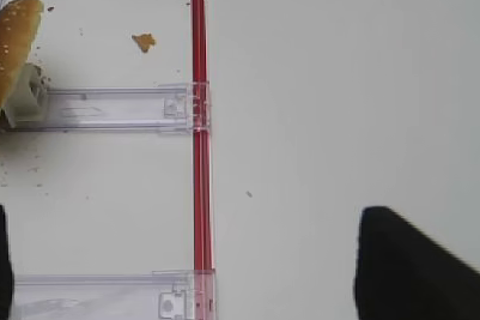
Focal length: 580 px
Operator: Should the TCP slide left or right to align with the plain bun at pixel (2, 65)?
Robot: Left
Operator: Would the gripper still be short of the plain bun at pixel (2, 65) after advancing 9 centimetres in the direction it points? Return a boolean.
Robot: True
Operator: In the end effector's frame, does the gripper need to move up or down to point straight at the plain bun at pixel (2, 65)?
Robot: Down
